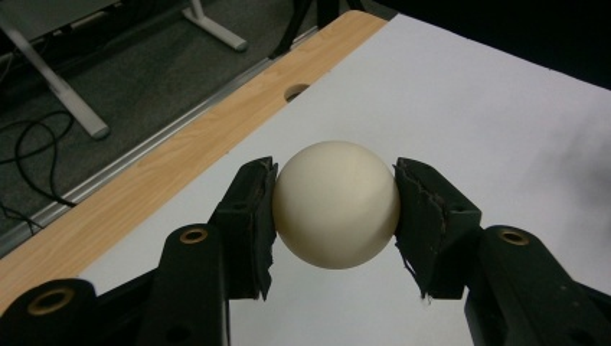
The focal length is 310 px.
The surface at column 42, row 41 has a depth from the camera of 152.5 centimeters.
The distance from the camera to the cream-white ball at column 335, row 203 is 8.6 centimeters.
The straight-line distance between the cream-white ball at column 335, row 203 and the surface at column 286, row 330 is 22.9 centimeters.
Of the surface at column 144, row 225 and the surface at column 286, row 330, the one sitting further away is the surface at column 144, row 225.
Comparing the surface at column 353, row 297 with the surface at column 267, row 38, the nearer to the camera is the surface at column 353, row 297.
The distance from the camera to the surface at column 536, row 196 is 33.9 centimeters.
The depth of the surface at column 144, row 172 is 40.1 centimeters.
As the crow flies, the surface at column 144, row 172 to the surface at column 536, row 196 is 46.5 centimeters.
